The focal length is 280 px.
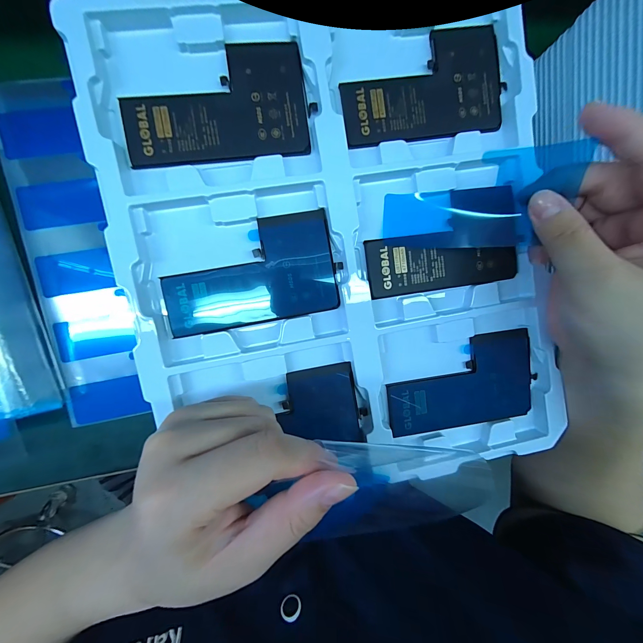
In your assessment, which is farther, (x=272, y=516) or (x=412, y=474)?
(x=412, y=474)

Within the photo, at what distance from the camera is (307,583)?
17.0cm

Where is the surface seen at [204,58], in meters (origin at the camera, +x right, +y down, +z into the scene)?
(-0.070, -0.158, 0.170)

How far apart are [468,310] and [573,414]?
4.23 inches

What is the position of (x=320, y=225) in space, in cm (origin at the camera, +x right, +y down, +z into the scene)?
(0.0, -6.3, 18.5)

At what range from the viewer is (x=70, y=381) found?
0.261 m

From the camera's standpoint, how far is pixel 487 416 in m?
0.206

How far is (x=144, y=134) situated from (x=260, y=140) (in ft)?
0.220

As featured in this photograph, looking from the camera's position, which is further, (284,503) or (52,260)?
(52,260)

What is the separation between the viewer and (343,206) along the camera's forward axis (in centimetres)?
17.9

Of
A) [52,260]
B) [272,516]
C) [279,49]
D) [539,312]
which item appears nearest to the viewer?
[272,516]

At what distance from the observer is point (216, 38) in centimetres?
16.7

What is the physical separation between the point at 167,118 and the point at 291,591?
11.48 inches

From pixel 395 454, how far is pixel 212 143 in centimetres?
23.8

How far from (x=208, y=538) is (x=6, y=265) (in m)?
0.277

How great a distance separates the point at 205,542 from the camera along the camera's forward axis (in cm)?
11.2

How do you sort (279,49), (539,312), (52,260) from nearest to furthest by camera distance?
(279,49)
(539,312)
(52,260)

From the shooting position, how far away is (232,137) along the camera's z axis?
0.568ft

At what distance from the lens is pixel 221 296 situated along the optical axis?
0.596ft

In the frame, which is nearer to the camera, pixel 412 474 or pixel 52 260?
pixel 412 474

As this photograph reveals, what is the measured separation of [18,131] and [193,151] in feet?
0.705

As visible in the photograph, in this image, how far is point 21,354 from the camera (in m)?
0.231

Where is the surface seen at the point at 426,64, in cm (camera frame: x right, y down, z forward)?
(6.9, -16.9, 18.5)
